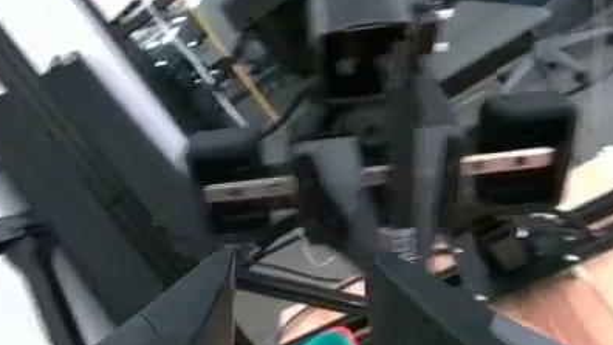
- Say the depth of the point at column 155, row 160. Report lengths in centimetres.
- Around 347.1 centimetres.
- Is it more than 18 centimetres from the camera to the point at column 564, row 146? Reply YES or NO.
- YES
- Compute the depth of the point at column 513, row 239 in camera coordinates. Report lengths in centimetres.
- It's about 60.2 centimetres away.
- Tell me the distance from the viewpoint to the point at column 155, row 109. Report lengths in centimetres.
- Close to 376.4 centimetres.
